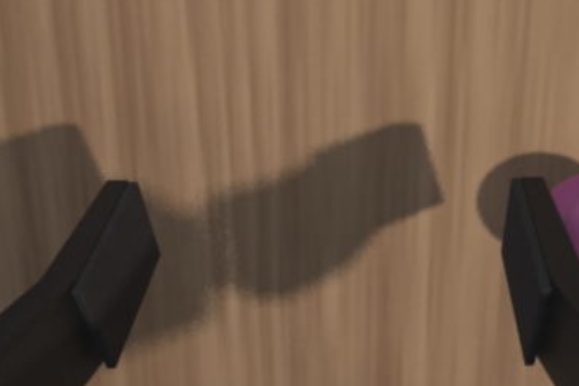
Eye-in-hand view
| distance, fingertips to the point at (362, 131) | 3 centimetres |
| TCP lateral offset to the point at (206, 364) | left 4 centimetres |
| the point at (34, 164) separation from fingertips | 9 centimetres |
